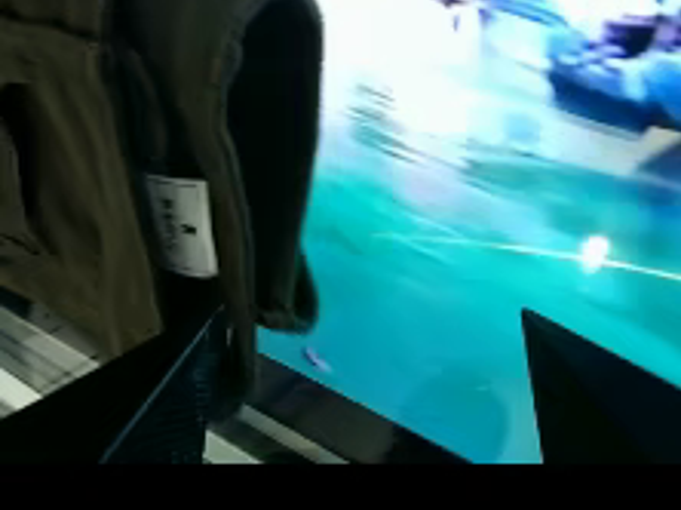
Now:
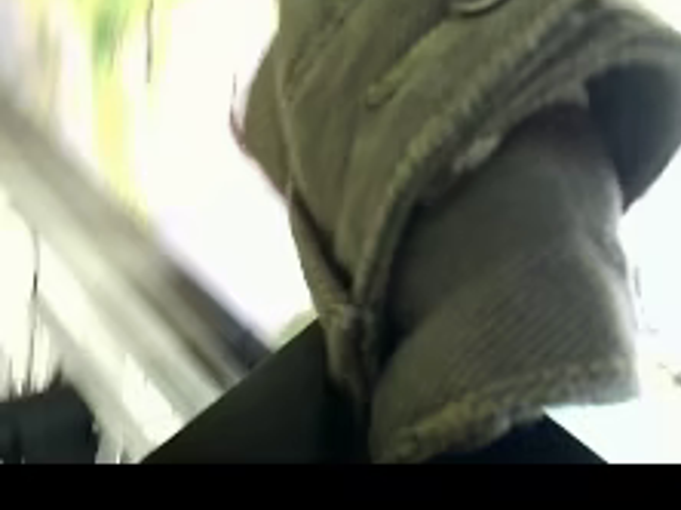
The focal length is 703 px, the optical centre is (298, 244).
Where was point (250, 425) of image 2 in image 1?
on the gripper
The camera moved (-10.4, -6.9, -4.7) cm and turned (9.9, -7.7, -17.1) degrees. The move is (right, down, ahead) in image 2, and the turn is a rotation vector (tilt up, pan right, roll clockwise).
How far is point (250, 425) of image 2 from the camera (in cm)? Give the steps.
Match in image 1: it moves with the camera, so can't triangulate
Depth by eye: about 10.9 cm
